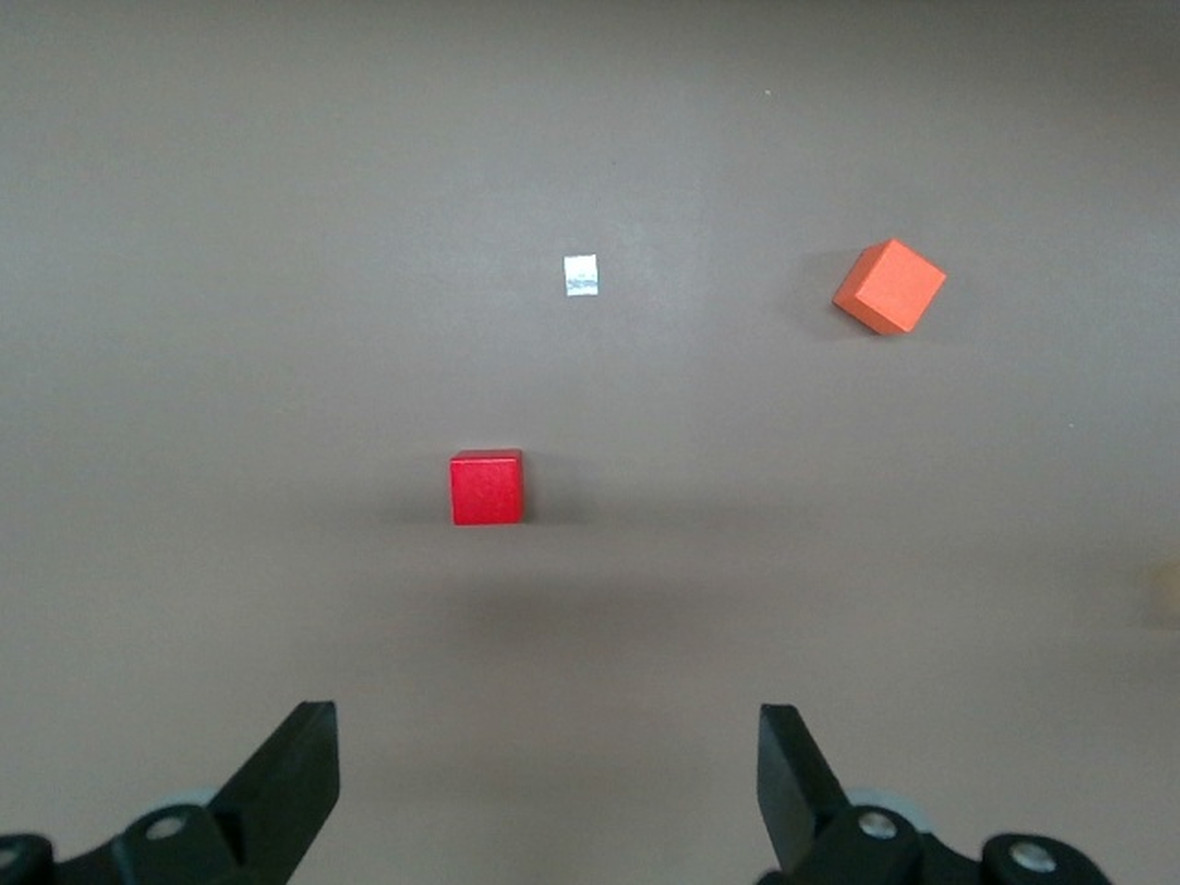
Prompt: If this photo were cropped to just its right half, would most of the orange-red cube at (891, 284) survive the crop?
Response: yes

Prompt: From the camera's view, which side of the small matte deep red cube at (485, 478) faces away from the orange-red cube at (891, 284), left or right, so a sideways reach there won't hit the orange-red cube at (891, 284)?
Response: left

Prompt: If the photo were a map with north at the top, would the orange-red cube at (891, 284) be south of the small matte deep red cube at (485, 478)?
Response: no

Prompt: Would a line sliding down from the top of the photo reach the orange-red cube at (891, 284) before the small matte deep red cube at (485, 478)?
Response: yes

